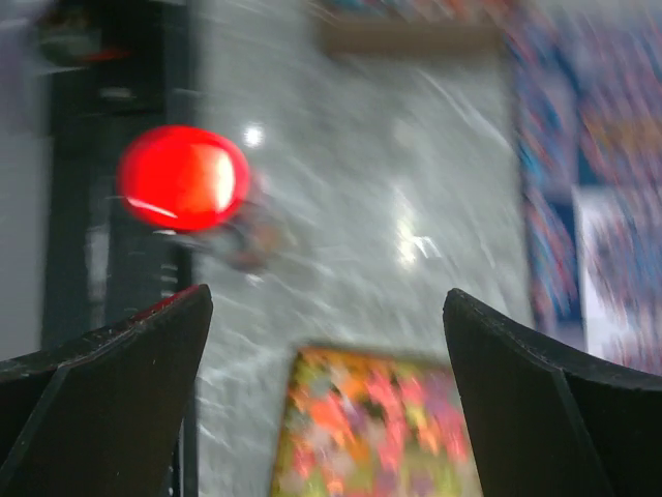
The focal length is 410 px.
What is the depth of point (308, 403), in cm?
32.8
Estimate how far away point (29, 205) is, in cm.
37.2
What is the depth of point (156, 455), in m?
0.11
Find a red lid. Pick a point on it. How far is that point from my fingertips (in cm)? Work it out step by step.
Where the fingertips would meet: at (324, 297), depth ≈ 14.9 cm
Red lid: at (184, 176), depth ≈ 23.0 cm
Forward = object depth - fingertip depth = 23.0 - 14.9 = 8.1 cm
Right of the fingertips ≈ -8.2 cm
Down from the fingertips ≈ -5.8 cm
Distance = sqrt(forward^2 + right^2 + down^2) = sqrt(8.1^2 + (-8.2)^2 + (-5.8)^2) = 12.9 cm
